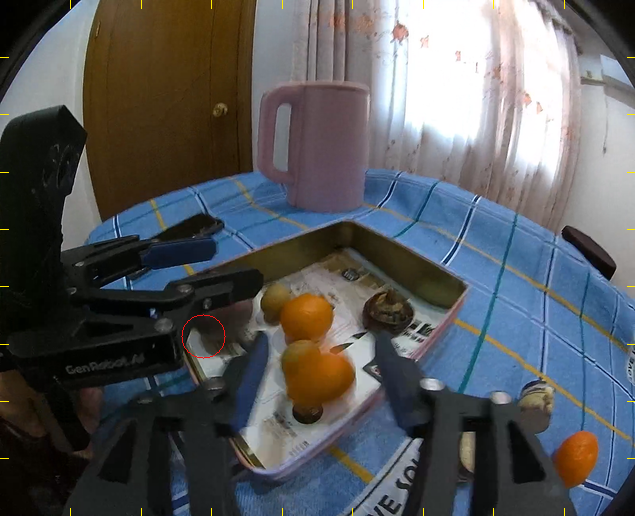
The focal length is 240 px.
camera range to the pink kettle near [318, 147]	33.3 cm
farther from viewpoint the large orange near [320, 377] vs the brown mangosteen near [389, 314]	the brown mangosteen
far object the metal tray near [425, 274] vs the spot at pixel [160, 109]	the spot at pixel [160, 109]
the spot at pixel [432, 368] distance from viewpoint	16.3 cm
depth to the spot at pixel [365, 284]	23.9 cm
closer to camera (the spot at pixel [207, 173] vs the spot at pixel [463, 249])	the spot at pixel [463, 249]
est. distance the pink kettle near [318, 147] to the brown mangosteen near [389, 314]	27.5 cm
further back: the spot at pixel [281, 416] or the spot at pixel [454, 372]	the spot at pixel [454, 372]
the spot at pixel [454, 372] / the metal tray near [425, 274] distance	9.0 cm
